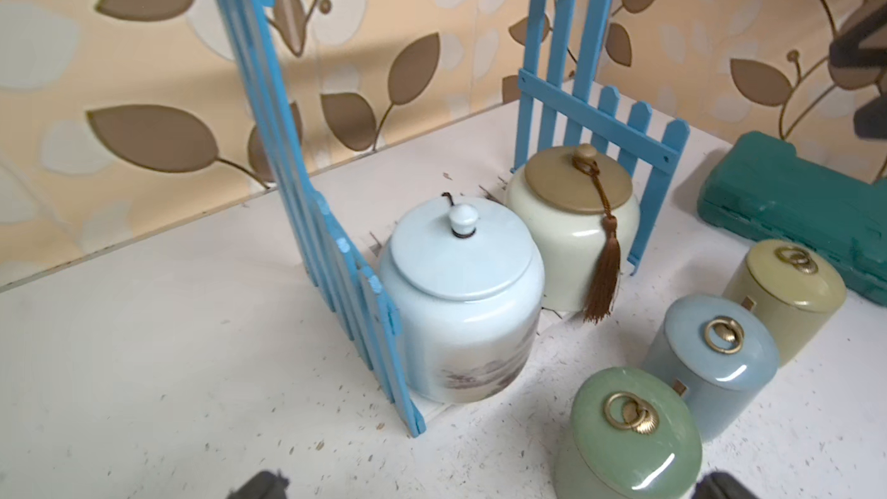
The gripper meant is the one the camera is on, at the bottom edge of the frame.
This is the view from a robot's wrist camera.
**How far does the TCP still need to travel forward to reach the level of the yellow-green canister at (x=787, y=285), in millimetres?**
239 millimetres.

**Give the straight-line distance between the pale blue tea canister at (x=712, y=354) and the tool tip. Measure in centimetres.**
25.1 centimetres.

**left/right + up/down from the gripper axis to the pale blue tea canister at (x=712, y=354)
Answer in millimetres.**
Right: 152 millimetres and down: 104 millimetres.

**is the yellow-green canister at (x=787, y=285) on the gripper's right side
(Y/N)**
Y.

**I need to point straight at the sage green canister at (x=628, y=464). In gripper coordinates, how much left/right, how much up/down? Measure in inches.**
Right: 3.0 inches and down: 4.7 inches.

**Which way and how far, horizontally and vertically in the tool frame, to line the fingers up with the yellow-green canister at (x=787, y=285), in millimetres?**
Right: 244 millimetres and down: 93 millimetres.

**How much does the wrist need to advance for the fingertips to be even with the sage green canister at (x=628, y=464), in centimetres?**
10.0 centimetres.

